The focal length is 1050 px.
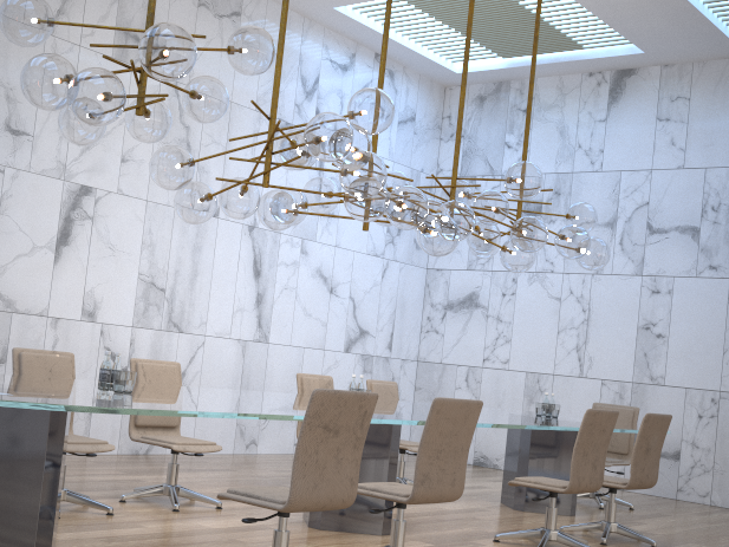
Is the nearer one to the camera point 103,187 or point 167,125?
point 167,125

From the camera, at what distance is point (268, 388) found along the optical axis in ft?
38.5

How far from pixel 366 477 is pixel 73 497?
191 cm

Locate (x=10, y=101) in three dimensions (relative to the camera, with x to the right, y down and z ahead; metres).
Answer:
(-3.07, -1.49, 8.98)

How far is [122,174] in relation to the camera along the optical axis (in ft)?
32.8

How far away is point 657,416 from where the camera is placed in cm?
785

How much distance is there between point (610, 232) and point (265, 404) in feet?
25.2

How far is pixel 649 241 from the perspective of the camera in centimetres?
1240

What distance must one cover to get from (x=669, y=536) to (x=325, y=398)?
4893 mm

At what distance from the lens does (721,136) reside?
12.1m

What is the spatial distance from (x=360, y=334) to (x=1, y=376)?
745 centimetres

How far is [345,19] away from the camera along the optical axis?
12.0m

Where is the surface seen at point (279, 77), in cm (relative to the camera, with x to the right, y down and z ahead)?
(-53, -121, 651)

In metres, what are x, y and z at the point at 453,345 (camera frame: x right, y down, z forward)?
(1.16, 0.95, 13.79)

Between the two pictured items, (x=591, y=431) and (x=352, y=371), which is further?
(x=352, y=371)

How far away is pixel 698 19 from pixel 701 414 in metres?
4.24

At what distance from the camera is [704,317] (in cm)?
1189

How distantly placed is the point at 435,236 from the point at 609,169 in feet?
21.7

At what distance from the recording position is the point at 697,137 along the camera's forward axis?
12.2 metres

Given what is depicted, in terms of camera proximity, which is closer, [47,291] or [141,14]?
[47,291]

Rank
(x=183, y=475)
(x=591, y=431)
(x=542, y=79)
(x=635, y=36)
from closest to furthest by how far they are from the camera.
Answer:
(x=591, y=431)
(x=183, y=475)
(x=635, y=36)
(x=542, y=79)

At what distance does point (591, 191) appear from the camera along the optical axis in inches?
509

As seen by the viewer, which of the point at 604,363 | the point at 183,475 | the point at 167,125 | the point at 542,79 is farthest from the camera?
the point at 542,79
